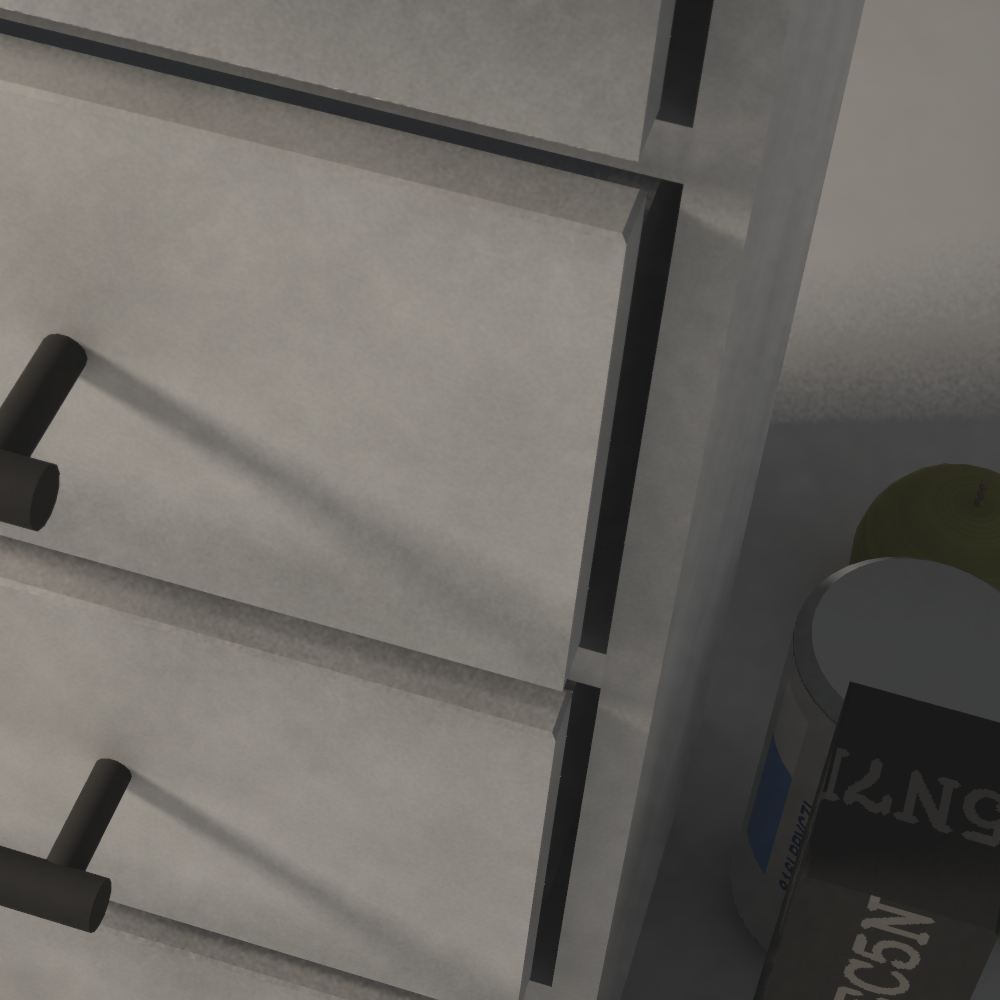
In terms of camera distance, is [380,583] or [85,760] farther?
[85,760]

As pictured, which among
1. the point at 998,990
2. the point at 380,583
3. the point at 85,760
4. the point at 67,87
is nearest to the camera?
the point at 67,87

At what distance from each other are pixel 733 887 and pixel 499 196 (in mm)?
380

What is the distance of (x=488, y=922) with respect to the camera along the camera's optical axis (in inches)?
17.93

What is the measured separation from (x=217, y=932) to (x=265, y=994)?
0.024 meters

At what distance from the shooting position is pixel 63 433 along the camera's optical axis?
0.380 m

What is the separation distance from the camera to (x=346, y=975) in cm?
50.3

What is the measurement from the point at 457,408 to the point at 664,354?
33mm

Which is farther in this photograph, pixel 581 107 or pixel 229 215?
pixel 229 215

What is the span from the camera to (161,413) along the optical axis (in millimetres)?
369

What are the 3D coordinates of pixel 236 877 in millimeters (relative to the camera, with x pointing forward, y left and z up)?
(472, 56, -80)

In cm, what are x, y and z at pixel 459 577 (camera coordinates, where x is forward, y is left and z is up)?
(37.7, 0.7, -1.3)

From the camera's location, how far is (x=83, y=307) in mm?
355

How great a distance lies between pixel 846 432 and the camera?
2.590 feet

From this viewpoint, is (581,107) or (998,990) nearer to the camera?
(581,107)

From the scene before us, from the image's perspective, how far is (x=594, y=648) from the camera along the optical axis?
1.316 ft

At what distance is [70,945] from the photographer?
1.696 feet

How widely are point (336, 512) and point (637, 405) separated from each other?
0.067 metres

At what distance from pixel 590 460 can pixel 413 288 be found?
0.040 m

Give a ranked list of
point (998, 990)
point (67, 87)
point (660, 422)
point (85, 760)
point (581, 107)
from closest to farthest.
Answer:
1. point (581, 107)
2. point (67, 87)
3. point (660, 422)
4. point (85, 760)
5. point (998, 990)

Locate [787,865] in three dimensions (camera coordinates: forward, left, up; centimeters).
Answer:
(61.1, -7.9, -10.0)

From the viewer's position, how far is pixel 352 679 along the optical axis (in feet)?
1.341

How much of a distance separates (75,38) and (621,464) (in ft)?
0.585
